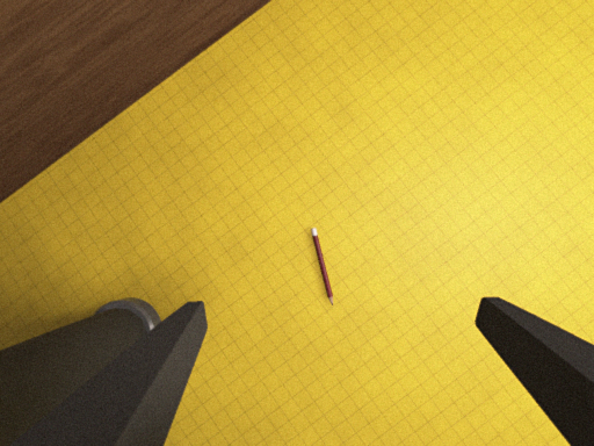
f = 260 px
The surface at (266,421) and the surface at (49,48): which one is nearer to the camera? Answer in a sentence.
Of the surface at (266,421) and the surface at (49,48), the shallower in depth is the surface at (266,421).
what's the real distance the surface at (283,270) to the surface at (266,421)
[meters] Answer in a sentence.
The surface at (283,270) and the surface at (266,421) are 0.19 meters apart.
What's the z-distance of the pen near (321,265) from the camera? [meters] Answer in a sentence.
The camera sees the pen near (321,265) at a depth of 0.33 meters.
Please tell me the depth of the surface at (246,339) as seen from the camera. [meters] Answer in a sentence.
The distance from the camera to the surface at (246,339) is 0.33 meters.
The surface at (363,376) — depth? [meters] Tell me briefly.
The surface at (363,376) sits 0.32 meters from the camera.
